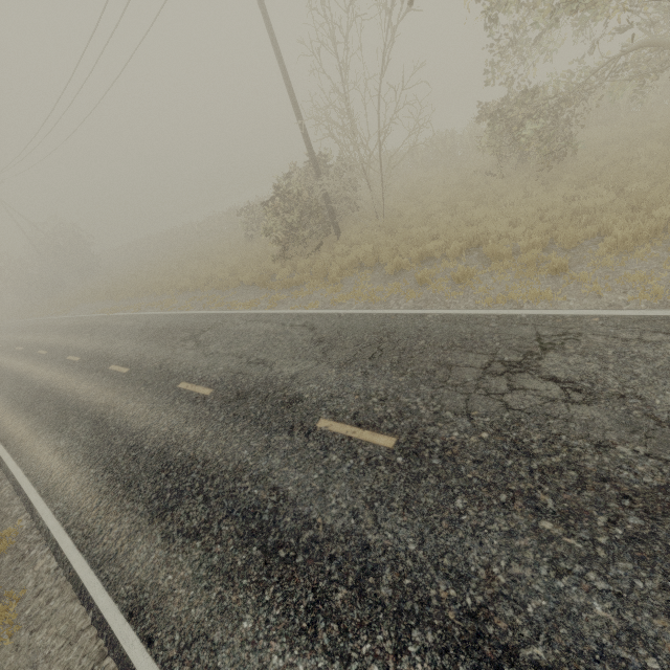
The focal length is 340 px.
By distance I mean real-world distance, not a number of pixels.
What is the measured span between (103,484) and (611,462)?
861 centimetres

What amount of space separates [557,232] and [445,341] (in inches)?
191

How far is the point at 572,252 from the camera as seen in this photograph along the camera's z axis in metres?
7.85

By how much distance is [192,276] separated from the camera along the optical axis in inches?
799

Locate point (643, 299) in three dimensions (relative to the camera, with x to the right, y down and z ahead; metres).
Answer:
(5.38, -0.61, 5.84)

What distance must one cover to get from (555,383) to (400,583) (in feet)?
11.2

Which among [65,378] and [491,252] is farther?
[65,378]

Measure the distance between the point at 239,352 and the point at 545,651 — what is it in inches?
322

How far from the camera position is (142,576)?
4.85m

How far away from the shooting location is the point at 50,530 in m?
6.43

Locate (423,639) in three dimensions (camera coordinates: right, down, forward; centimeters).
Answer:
(83, 286, 315)

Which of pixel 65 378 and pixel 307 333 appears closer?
pixel 307 333

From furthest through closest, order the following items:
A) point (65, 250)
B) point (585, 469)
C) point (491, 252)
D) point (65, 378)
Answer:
point (65, 250), point (65, 378), point (491, 252), point (585, 469)

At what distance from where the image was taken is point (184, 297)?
17.2 meters

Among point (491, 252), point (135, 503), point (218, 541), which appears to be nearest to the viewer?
point (218, 541)

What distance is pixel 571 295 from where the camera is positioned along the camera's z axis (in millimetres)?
6645

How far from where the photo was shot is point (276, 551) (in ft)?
14.3

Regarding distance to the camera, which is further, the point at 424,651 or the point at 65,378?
the point at 65,378

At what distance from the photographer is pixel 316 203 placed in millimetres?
14336

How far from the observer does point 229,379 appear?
8.28 metres

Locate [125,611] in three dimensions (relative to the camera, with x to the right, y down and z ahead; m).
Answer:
(-2.84, 3.75, 4.54)

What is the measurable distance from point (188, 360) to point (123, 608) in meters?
6.42
